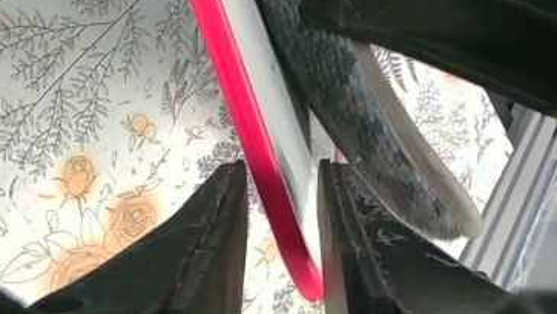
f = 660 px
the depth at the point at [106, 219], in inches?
13.7 in

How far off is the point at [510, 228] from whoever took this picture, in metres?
0.612 m

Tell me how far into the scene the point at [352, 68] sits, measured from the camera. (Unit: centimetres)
18.2 cm

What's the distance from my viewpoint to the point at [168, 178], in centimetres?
37.3 cm

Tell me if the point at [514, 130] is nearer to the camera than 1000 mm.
Yes

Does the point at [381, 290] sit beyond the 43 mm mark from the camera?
Yes

